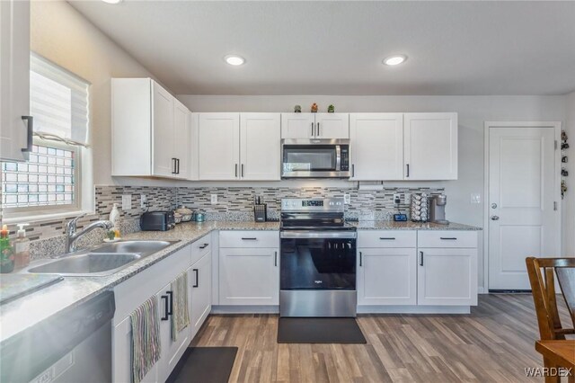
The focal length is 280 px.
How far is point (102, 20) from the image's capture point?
190 centimetres

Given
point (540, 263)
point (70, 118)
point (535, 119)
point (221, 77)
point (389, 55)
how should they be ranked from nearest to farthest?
point (540, 263) → point (70, 118) → point (389, 55) → point (221, 77) → point (535, 119)

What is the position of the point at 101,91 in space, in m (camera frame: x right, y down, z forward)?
(-1.35, -0.73, 2.05)

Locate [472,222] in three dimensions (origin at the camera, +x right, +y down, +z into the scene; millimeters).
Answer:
(2189, 367, 3342)

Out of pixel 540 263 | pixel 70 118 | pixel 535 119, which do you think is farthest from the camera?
pixel 535 119

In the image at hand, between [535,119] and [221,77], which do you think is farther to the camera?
[535,119]

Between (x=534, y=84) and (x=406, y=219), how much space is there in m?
1.93

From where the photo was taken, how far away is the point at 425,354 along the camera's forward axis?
2111 mm

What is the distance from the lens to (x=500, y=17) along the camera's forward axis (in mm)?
1848

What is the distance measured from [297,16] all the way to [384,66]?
1.08 m

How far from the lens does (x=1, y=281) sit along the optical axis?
1069 millimetres

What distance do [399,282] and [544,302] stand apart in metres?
1.64

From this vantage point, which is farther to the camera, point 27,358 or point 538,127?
point 538,127

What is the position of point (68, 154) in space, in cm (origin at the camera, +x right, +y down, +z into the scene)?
(-141, -24, 182)

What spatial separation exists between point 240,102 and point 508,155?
10.6 ft

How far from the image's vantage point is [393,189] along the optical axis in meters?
3.32

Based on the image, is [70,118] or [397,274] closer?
[70,118]

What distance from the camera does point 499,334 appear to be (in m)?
2.40

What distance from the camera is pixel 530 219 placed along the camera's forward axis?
3322 mm

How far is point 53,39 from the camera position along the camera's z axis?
5.38ft

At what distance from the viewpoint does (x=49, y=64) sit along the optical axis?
1619mm

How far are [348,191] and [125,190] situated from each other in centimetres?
227

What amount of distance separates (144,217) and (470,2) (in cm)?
286
